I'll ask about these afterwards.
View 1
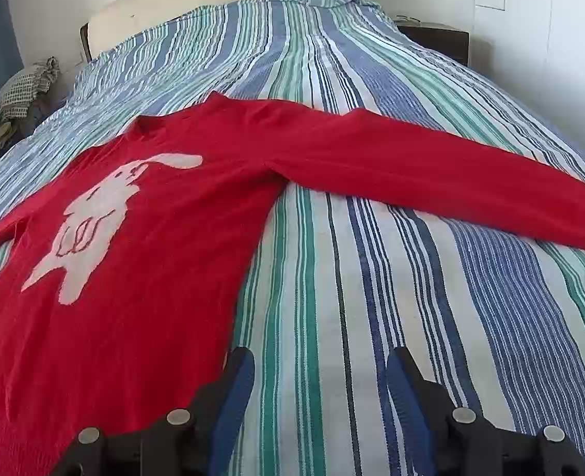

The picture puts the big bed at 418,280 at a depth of 7 inches.
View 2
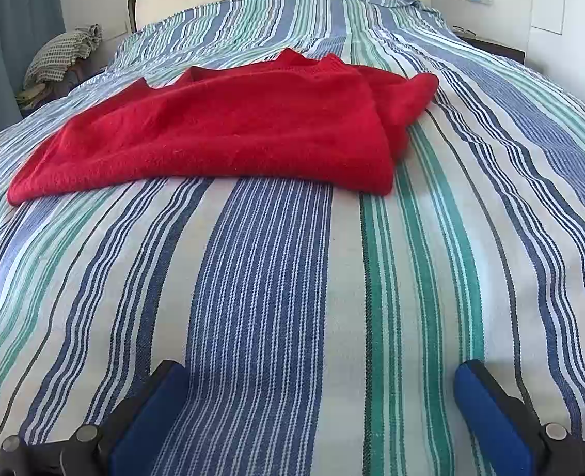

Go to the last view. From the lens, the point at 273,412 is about 3 inches away.
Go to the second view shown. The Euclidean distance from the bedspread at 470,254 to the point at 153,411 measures 5 inches.
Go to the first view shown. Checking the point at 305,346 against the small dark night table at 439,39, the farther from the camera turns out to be the small dark night table at 439,39.
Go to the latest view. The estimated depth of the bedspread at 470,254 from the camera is 5 inches.
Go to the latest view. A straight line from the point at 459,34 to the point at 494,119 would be 56 inches long.
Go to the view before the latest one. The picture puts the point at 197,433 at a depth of 3 inches.
